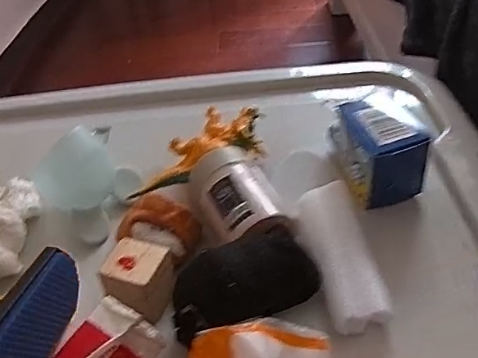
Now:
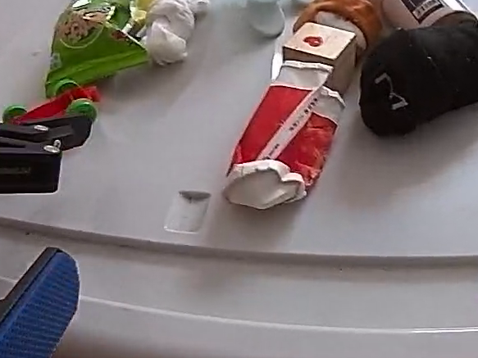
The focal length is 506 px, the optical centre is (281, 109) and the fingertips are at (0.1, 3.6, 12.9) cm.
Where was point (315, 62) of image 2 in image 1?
[125, 291]
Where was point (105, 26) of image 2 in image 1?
out of view
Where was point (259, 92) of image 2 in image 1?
[71, 328]
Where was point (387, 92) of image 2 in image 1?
[194, 320]
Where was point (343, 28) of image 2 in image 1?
[157, 242]
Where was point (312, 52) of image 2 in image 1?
[124, 277]
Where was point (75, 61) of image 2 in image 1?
out of view
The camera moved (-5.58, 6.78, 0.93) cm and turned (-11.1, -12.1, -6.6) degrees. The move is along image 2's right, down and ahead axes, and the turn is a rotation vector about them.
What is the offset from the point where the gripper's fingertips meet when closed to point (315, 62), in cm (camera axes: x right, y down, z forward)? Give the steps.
Same point in image 1: (125, 291)
Lens distortion: too large to triangulate
Depth ≈ 29.2 cm
Right of the camera = (x - centre x) * depth / focal length = (315 - 281) * 29.2 / 506 = 2.0 cm
Down from the camera = (y - centre y) * depth / focal length = (62 - 109) * 29.2 / 506 = -2.7 cm
Offset = (right, down, depth) - fingertips = (2.0, -2.7, 29.2) - (0.1, 3.6, 12.9) = (1.9, -6.3, 16.3) cm
Is that point where the fingertips would close? no
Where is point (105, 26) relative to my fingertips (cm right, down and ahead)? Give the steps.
Same point in image 1: out of view, so can't triangulate
Depth ≈ 32.4 cm
Right of the camera ≈ -11.9 cm
Down from the camera ≈ -5.6 cm
Offset = (right, down, depth) - fingertips = (-11.9, -5.6, 32.4) - (0.1, 3.6, 12.9) = (-12.0, -9.2, 19.5) cm
Is that point where the fingertips would close? no
